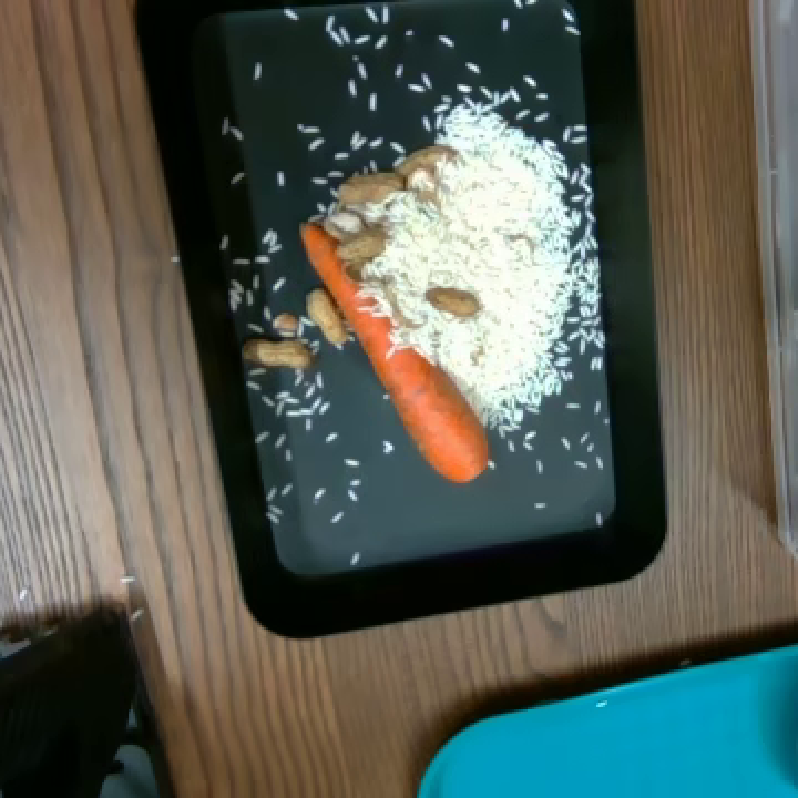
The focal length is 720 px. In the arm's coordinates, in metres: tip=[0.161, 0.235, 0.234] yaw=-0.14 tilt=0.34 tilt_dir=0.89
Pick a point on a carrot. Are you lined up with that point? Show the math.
Carrot: pixel (397, 377)
Going straight down, the gripper lands at: (380, 390)
Gap right in the picture ≈ 0.007 m
Gap up in the picture ≈ 0.009 m
Picture right, in the arm's axes = (cos(yaw), sin(yaw)) = (cos(-0.14), sin(-0.14)) = (0.990, -0.140)
Picture up, in the arm's axes = (-sin(yaw), cos(yaw)) = (0.140, 0.990)
Move = gap right · picture right + gap up · picture up = 0.007 · (0.990, -0.140) + 0.009 · (0.140, 0.990) = (0.008, 0.008) m
New position = tip + move = (0.161, 0.235) + (0.008, 0.008) = (0.169, 0.243) m
Length of the move = √(0.008² + 0.008²) = 0.011 m
Lined up (within 0.02 m)? 0.011 < 0.02, so yes
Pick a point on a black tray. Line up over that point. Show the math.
Black tray: pixel (635, 333)
Going straight down, the gripper lands at: (380, 390)
Gap right in the picture ≈ 0.120 m
Gap up in the picture ≈ 0.026 m
Picture right, in the arm's axes = (cos(yaw), sin(yaw)) = (cos(-0.14), sin(-0.14)) = (0.990, -0.140)
Picture up, in the arm's axes = (-sin(yaw), cos(yaw)) = (0.140, 0.990)
Move = gap right · picture right + gap up · picture up = 0.120 · (0.990, -0.140) + 0.026 · (0.140, 0.990) = (0.122, 0.009) m
New position = tip + move = (0.161, 0.235) + (0.122, 0.009) = (0.283, 0.244) m
Length of the move = √(0.122² + 0.009²) = 0.122 m
Already lined up (within 0.02 m)? 0.122 ≥ 0.02, so no
